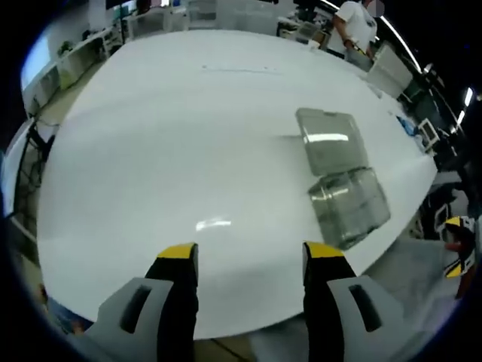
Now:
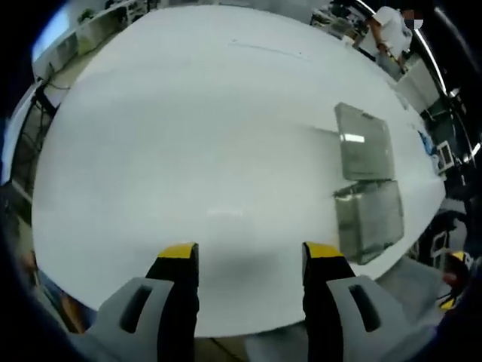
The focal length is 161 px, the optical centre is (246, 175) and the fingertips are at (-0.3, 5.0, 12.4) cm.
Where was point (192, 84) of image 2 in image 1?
[171, 114]
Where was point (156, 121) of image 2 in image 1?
[143, 150]
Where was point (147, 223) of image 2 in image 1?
[145, 241]
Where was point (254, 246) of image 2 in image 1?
[241, 249]
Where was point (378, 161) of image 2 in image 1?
[347, 153]
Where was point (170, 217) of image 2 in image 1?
[165, 233]
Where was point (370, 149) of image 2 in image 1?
[337, 144]
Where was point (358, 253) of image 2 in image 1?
[341, 240]
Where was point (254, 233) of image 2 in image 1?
[240, 237]
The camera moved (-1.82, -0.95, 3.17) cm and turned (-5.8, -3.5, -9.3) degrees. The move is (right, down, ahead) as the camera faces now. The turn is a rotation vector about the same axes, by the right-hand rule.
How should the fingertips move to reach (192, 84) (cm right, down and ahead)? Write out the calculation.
Match in image 1: (171, 114)
Lens distortion: too large to triangulate
Depth by eye ≈ 23.7 cm
Right of the camera ≈ -9.5 cm
Down from the camera ≈ -15.8 cm
Offset = (right, down, depth) − fingertips = (-9.5, -15.8, 23.7) − (-0.3, 5.0, 12.4) = (-9.2, -20.8, 11.3) cm
Would the fingertips close on that exact spot? no
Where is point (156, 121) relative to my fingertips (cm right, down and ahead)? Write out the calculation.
Match in image 1: (143, 150)
Lens distortion: too large to triangulate
Depth by eye ≈ 20.2 cm
Right of the camera ≈ -13.5 cm
Down from the camera ≈ -8.1 cm
Offset = (right, down, depth) − fingertips = (-13.5, -8.1, 20.2) − (-0.3, 5.0, 12.4) = (-13.2, -13.1, 7.8) cm
Would the fingertips close on that exact spot? no
